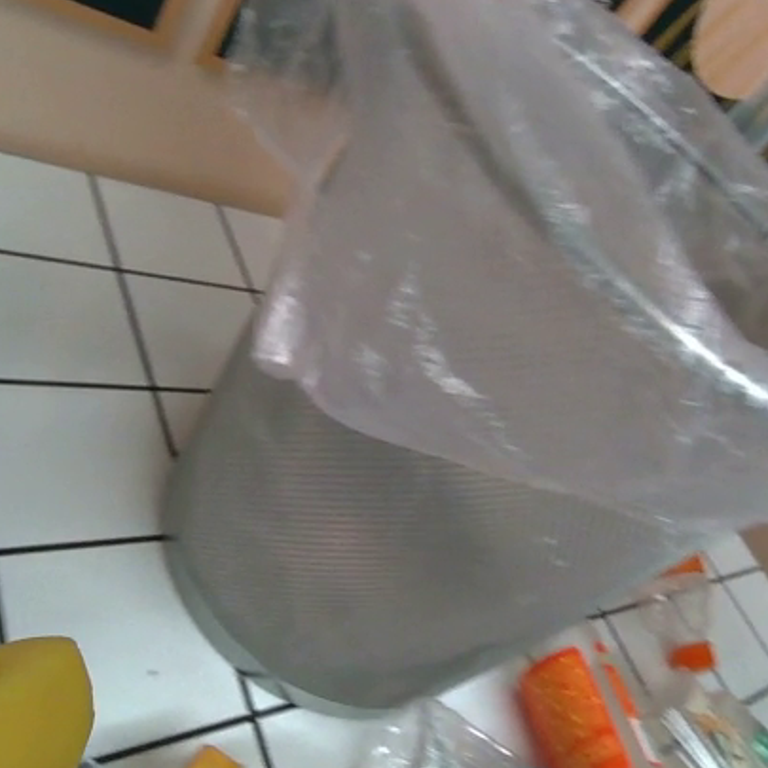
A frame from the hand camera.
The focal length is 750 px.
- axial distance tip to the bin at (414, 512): 0.16 m.
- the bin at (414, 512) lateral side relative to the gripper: Left.
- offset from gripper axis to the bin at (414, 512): 0.01 m left; 0.09 m down.
